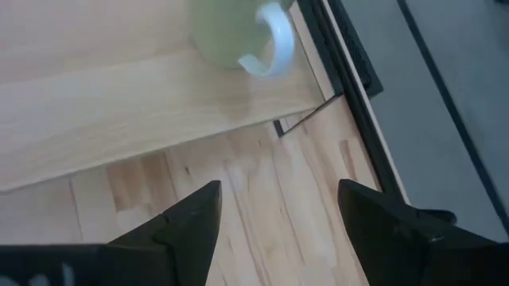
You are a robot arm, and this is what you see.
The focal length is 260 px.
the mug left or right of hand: left
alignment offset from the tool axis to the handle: left: 0.000 metres and up: 0.076 metres
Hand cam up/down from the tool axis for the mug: up
